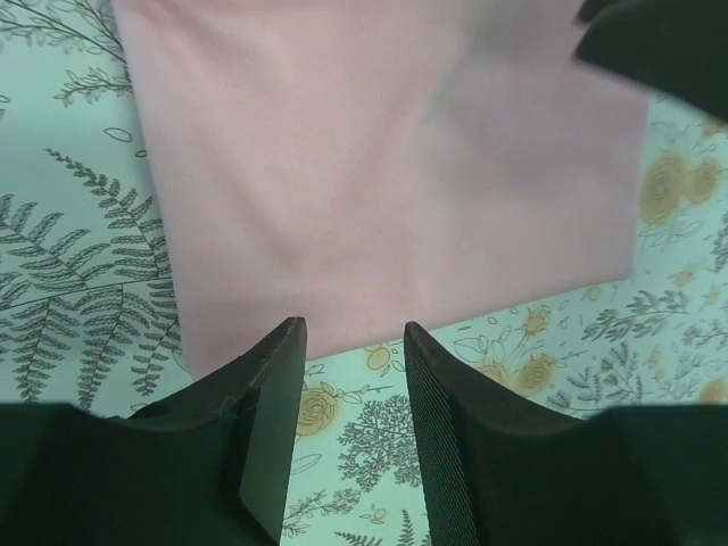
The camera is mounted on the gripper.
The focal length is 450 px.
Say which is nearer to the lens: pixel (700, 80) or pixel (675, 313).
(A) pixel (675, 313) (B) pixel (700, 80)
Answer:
(B) pixel (700, 80)
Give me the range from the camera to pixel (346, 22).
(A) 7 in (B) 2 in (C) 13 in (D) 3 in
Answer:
(A) 7 in
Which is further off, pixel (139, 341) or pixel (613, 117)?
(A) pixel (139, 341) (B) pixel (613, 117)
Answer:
(B) pixel (613, 117)
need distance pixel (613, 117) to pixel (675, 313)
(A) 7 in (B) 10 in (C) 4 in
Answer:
(A) 7 in
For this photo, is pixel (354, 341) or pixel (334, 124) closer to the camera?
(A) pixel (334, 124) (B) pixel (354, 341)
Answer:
(A) pixel (334, 124)
